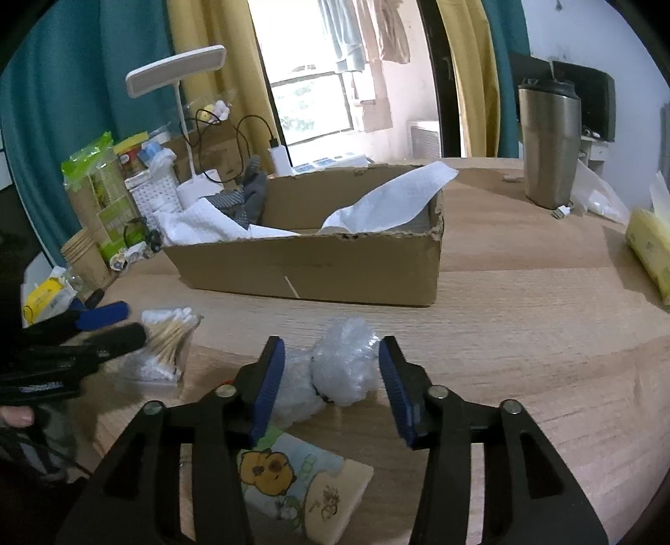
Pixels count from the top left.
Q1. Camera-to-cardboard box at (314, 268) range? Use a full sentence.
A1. From the lens, the cardboard box at (314, 268) is about 7.1 in away.

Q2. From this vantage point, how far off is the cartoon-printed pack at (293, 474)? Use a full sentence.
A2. The depth of the cartoon-printed pack at (293, 474) is 3.6 in.

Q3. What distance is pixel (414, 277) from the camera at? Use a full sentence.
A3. As far as I can tell, pixel (414, 277) is 6.4 in from the camera.

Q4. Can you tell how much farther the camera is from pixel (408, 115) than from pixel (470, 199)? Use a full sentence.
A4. The depth of pixel (408, 115) minus the depth of pixel (470, 199) comes out to 71.7 in.

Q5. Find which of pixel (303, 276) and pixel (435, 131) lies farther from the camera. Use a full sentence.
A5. Of pixel (303, 276) and pixel (435, 131), the one sitting further away is pixel (435, 131).

